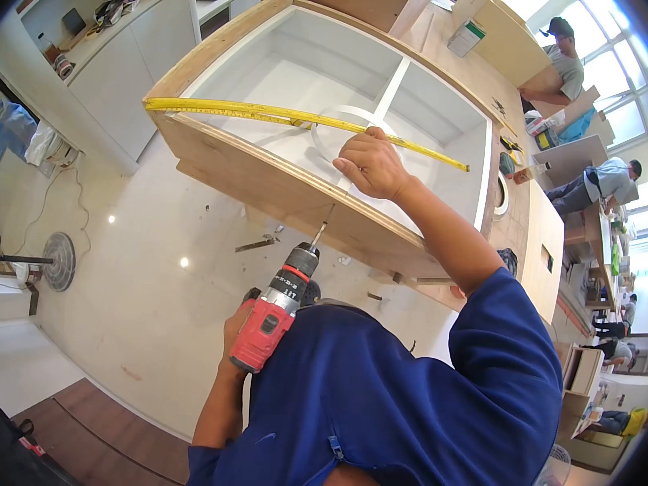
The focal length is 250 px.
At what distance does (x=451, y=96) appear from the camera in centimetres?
52.4

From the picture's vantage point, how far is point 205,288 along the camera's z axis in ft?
3.99

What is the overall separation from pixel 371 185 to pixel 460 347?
0.854 feet

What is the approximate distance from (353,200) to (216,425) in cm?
43.9

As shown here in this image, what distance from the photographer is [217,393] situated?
0.33m

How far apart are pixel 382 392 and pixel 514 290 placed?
20.8cm

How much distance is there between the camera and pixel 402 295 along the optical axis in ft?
4.54

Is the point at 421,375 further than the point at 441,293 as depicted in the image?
No

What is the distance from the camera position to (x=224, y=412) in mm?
316

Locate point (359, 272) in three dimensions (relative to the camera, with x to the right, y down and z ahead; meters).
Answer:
(0.203, 0.166, 1.422)

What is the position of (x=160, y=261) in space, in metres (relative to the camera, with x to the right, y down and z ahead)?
(-0.913, 0.100, 1.179)

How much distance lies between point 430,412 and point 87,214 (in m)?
1.85

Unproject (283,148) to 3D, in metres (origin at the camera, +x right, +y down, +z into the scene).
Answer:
(-0.099, -0.234, 0.584)

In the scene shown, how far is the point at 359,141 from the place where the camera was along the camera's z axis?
14.94 inches

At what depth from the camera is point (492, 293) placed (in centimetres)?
26.3

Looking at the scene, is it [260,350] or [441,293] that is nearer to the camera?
[260,350]

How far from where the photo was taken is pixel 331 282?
1415mm

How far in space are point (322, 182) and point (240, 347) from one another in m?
0.26

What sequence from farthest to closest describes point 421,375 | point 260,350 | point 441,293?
point 441,293, point 260,350, point 421,375

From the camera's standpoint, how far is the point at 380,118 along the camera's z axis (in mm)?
414

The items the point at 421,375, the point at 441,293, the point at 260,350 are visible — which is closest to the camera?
the point at 421,375

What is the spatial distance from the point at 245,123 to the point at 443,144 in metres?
0.62

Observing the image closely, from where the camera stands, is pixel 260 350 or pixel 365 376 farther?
pixel 260 350
